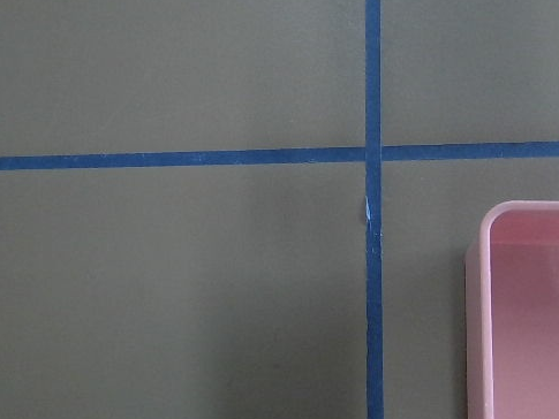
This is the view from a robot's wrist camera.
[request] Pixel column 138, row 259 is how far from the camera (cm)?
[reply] About 36.9 centimeters
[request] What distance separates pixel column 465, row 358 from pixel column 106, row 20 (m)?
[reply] About 0.343 meters
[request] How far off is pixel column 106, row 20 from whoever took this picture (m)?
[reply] About 0.397 meters
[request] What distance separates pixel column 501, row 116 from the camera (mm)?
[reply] About 338 millimeters
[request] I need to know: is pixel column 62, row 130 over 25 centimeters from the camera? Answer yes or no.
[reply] Yes
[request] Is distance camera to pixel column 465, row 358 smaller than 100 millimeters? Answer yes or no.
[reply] No
